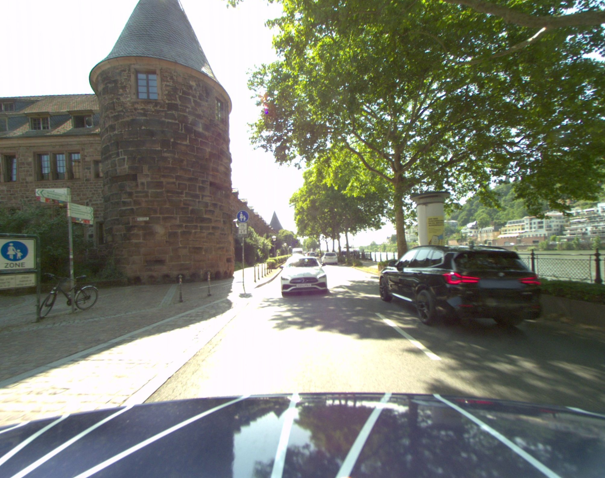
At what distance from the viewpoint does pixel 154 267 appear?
14164 millimetres

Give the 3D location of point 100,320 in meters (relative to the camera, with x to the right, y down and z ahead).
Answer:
(-5.52, 2.22, 7.20)

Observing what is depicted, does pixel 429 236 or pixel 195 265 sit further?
pixel 195 265

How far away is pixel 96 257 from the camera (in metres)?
17.1

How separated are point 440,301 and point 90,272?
16196 mm

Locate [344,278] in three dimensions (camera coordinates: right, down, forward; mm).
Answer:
(2538, 2473, 16811)

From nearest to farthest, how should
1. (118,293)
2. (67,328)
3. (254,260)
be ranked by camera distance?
(67,328) < (118,293) < (254,260)

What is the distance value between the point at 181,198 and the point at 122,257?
4.26m

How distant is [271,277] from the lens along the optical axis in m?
18.5

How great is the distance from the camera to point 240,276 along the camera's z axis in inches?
763

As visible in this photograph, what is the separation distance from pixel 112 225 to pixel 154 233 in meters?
2.49

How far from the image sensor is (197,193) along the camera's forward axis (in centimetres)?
1511

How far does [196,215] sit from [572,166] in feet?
66.1

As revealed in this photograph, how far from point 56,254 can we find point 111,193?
406 cm

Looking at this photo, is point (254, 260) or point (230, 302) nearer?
point (230, 302)

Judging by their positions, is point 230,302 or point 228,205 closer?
point 230,302

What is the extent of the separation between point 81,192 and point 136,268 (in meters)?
7.92

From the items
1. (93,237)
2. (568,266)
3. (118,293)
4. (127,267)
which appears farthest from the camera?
(93,237)

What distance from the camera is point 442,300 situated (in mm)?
5077

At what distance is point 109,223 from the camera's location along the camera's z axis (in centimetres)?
1445

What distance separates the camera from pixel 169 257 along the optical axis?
14115mm

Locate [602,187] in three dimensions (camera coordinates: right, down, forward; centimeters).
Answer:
(1371, -234, 1315)

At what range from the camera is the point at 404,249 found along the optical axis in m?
18.0
